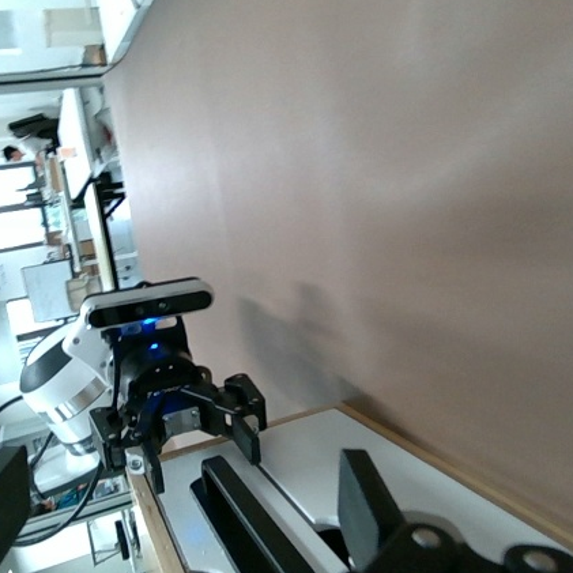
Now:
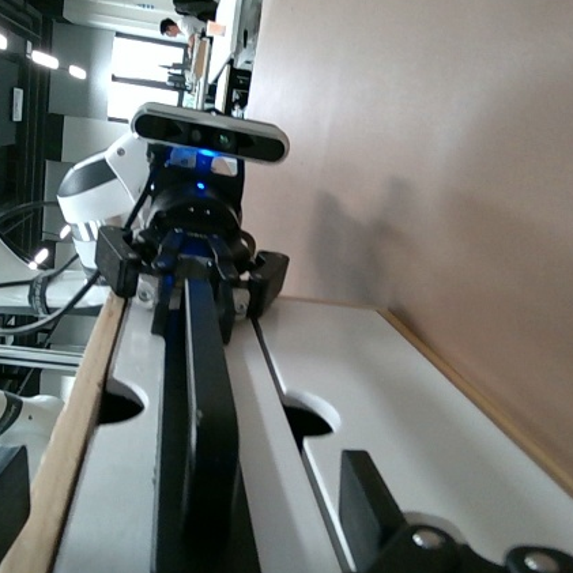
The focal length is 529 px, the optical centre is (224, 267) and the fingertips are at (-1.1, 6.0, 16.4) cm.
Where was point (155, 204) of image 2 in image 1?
[125, 376]
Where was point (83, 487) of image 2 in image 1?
out of view
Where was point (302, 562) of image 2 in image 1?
out of view
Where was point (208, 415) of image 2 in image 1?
out of view
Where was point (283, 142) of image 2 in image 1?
[208, 291]
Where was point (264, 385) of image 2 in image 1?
[294, 519]
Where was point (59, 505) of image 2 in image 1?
out of view
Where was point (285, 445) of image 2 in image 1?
[336, 567]
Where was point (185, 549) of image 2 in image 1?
out of view
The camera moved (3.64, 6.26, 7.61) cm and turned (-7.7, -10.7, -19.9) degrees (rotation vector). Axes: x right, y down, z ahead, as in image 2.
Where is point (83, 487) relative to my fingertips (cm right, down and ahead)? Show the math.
In image 1: out of view, so can't triangulate
Estimated depth ≈ 16.9 cm
Right of the camera = (x - centre x) · depth / focal length = (83 - 224) · 16.9 / 529 = -4.5 cm
Down from the camera = (y - centre y) · depth / focal length = (487 - 267) · 16.9 / 529 = 7.0 cm
From the fingertips = (right, down, depth) - fingertips = (-4.5, 7.0, 16.9) - (-1.1, 6.0, 16.4) = (-3.4, 1.0, 0.5) cm
If I closed now, would that point be between the fingertips? maybe
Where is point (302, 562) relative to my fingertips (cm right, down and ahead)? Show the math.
In image 1: out of view, so can't triangulate
Estimated depth ≈ 15.0 cm
Right of the camera ≈ 2.3 cm
Down from the camera ≈ 8.5 cm
From the fingertips = (right, down, depth) - fingertips = (2.3, 8.5, 15.0) - (-1.1, 6.0, 16.4) = (3.4, 2.5, -1.4) cm
If I closed now, would that point be between the fingertips? no
